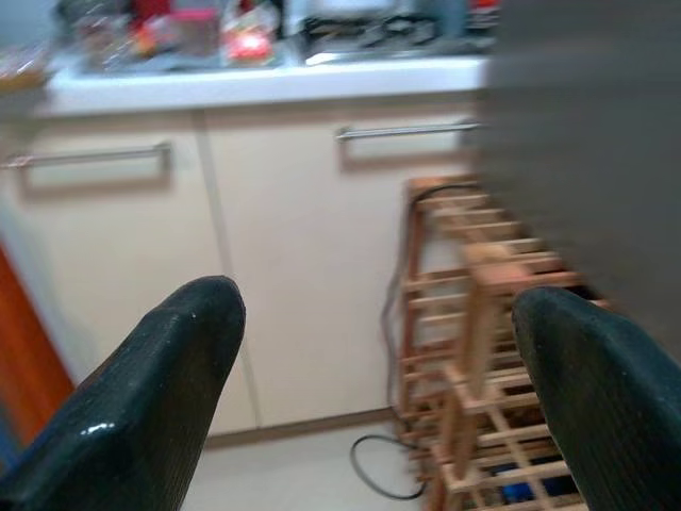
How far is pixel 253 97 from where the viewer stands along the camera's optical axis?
22.24 inches

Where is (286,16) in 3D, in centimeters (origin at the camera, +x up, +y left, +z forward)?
(42.5, 10.3, 76.8)

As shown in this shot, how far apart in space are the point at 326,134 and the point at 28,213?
41.9 cm

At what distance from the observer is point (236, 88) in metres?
0.560

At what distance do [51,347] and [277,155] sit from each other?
0.494 metres

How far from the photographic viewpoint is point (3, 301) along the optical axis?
0.626m

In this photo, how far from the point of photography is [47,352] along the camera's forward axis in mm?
706

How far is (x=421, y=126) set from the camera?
635 millimetres

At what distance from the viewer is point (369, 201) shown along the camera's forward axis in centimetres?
68.4

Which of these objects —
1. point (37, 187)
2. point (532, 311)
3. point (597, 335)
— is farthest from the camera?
point (37, 187)

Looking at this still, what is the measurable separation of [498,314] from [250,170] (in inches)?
15.24

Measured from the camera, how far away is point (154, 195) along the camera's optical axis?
0.613m

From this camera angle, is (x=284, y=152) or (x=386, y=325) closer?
(x=284, y=152)

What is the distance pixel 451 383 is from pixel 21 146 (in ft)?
1.996

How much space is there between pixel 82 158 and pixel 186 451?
0.603 metres

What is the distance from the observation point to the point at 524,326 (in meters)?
0.097

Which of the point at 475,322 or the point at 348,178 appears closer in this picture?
the point at 475,322

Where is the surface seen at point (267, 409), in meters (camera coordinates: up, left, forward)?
(-0.323, 0.161, 0.911)

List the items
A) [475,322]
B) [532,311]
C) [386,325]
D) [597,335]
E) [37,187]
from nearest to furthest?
1. [597,335]
2. [532,311]
3. [475,322]
4. [37,187]
5. [386,325]

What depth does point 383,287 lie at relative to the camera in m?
0.787

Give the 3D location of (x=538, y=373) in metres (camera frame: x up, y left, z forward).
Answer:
(-0.025, -0.041, 0.092)

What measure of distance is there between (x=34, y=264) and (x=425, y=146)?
0.598 meters

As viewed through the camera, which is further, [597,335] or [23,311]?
[23,311]
